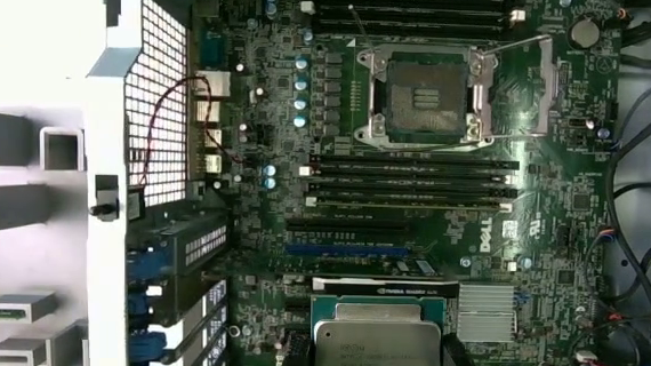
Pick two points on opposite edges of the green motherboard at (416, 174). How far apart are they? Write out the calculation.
Actual span: about 29.9 cm
Edges: (200, 172), (602, 177)
Apparent span = sqrt((602 - 200)^2 + (177 - 172)^2) = 402 px
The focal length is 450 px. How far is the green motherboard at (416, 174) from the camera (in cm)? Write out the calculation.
Distance = focal length * actual span / apparent span = 450 * 29.9 / 402 = 33.5 cm
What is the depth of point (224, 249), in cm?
32.5
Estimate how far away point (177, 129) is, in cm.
28.4
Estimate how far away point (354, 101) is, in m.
0.334
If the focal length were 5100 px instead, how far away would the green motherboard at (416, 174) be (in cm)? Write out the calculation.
Distance = focal length * actual span / apparent span = 5100 * 29.9 / 402 = 379.3 cm
